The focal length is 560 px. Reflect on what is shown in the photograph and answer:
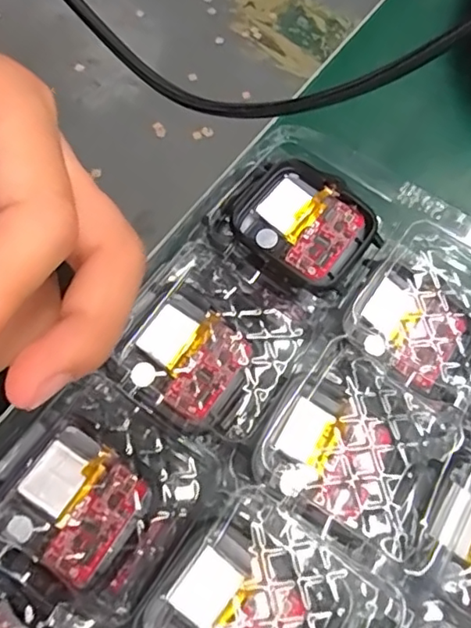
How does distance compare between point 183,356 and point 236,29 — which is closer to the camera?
point 183,356

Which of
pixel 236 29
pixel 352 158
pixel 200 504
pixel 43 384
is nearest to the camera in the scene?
pixel 43 384

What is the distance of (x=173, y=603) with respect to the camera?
6.56 inches

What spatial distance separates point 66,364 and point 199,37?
3.431 ft

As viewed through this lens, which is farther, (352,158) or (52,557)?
(352,158)

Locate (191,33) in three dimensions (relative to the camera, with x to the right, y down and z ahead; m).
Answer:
(-0.085, -0.547, 1.040)

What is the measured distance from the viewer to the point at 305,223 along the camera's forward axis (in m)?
0.188

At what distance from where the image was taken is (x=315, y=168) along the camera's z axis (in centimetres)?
19.0

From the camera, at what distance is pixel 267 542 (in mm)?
162

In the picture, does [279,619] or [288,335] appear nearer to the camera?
[279,619]

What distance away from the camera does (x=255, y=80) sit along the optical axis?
102.8cm

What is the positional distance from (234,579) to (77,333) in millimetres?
81

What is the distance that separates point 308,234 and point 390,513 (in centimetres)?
8.7

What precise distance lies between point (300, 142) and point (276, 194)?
0.022m

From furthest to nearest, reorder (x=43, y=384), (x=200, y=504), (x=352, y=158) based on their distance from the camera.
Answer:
(x=352, y=158) > (x=200, y=504) > (x=43, y=384)

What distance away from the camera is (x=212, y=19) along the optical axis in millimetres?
1034

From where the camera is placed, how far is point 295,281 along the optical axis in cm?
17.9

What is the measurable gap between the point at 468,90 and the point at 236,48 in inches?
35.83

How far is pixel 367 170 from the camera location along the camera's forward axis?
0.190 m

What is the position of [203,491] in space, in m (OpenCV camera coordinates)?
(-0.008, 0.049, 0.171)

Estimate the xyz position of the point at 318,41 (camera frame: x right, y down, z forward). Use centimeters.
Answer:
(16.3, -54.1, 103.6)

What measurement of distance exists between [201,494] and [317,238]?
0.085m

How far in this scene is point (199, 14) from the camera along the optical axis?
1.035 meters
